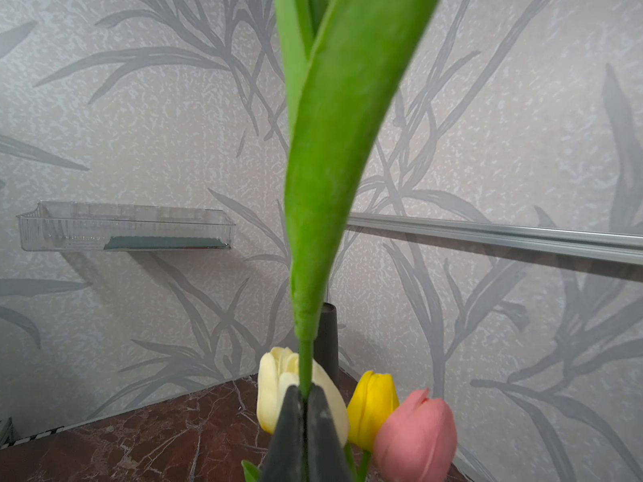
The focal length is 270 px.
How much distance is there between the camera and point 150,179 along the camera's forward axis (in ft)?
1.920

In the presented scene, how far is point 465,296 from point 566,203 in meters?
0.200

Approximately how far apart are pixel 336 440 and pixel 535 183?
1.614 ft

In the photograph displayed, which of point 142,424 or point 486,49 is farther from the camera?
point 142,424

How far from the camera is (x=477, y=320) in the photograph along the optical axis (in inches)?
19.67

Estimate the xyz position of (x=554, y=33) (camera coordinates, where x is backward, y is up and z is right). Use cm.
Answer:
(-40.3, 26.8, 32.1)

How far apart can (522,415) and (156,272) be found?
74.9 cm

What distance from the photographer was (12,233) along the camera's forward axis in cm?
47.0

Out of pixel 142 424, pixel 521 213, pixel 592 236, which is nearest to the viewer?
pixel 592 236

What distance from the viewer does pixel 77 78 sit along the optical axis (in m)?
0.495

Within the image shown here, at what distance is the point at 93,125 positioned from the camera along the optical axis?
1.702ft

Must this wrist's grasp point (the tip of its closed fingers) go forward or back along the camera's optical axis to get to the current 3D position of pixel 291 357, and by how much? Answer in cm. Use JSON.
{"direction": "forward", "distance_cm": 6.8}

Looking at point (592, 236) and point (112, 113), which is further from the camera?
point (112, 113)

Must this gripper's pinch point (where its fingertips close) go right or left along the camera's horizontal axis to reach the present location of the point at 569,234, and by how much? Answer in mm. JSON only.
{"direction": "right", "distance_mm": 318}

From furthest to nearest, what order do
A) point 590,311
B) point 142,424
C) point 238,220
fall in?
point 238,220 > point 142,424 > point 590,311

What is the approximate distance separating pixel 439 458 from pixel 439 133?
1.757 feet

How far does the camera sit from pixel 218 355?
719mm

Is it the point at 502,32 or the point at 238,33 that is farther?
the point at 238,33

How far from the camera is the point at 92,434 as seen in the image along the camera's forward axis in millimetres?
477

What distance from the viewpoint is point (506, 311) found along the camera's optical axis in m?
0.463

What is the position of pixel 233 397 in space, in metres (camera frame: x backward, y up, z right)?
(-0.602, -0.335, -0.202)

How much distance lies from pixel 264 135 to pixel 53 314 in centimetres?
60.5

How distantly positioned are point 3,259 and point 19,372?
21.8cm

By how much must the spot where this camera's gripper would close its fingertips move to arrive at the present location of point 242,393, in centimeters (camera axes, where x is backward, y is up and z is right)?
(-52.7, -28.3, -17.7)

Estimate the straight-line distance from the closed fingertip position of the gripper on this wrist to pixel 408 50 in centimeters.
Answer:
9.6

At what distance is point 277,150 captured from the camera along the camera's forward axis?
74.6 cm

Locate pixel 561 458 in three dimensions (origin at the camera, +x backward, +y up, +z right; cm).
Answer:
(-41.0, -28.9, 34.0)
